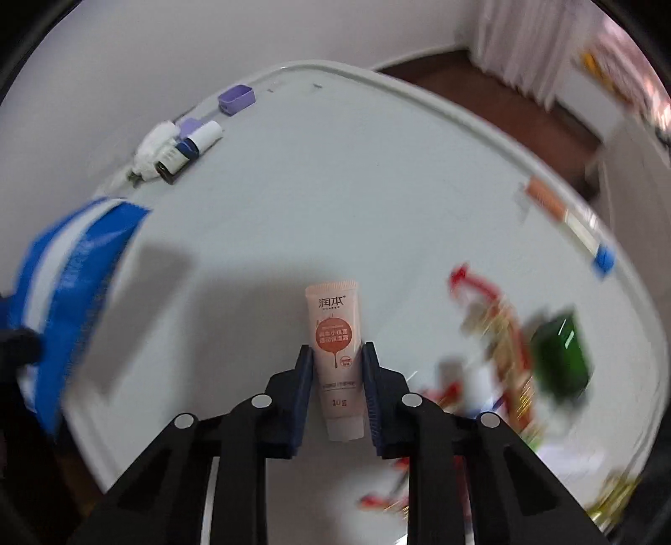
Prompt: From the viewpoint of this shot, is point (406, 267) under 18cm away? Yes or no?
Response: yes

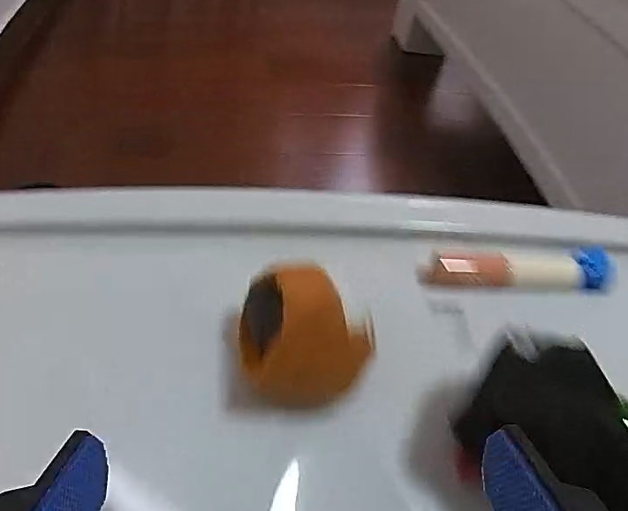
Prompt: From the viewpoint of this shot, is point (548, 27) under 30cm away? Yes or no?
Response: no

